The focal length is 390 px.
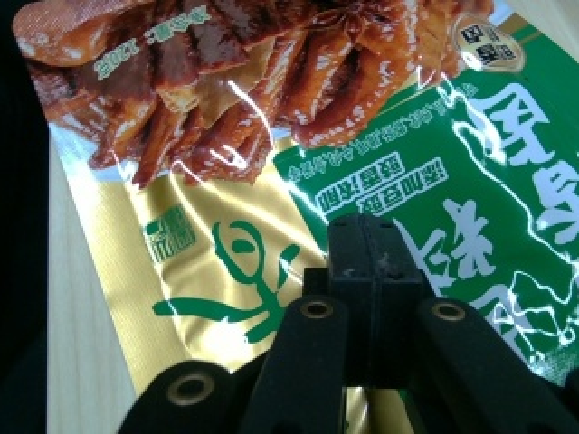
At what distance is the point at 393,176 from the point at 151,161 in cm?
7.2

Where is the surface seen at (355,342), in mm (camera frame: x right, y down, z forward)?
(13, 25, 77)

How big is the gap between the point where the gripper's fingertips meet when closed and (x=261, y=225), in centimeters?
2.6

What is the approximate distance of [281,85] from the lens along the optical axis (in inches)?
4.60

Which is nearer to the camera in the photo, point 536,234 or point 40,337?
point 536,234

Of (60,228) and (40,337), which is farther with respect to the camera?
(40,337)

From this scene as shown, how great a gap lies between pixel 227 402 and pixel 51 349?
0.077 metres

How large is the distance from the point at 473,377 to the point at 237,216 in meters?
0.076

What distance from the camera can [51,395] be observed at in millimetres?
105

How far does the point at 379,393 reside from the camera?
81 mm

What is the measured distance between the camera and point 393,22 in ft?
0.378

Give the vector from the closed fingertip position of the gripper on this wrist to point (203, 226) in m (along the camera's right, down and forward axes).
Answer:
(-0.042, -0.004, 0.002)

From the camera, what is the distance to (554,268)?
96 mm

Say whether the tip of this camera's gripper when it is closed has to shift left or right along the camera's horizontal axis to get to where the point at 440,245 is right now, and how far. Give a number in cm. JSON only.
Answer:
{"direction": "right", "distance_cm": 2.2}

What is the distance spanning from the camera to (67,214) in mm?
122

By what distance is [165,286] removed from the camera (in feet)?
0.366

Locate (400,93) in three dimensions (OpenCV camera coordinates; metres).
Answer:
(0.032, -0.035, 0.109)

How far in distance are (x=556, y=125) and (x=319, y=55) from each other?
0.070 metres

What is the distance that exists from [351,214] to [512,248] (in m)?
0.046

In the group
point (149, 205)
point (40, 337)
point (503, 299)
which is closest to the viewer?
point (503, 299)

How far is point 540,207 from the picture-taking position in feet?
0.323

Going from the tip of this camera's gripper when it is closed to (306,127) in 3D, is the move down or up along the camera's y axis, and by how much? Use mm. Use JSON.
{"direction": "up", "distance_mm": 32}

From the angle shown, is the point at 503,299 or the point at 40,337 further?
the point at 40,337

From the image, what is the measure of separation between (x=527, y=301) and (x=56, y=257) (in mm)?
129

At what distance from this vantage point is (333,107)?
0.368ft

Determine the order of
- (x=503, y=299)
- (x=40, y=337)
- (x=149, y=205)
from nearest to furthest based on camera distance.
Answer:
1. (x=503, y=299)
2. (x=149, y=205)
3. (x=40, y=337)

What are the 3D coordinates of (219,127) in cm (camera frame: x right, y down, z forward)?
(-2.0, -2.7, 11.9)
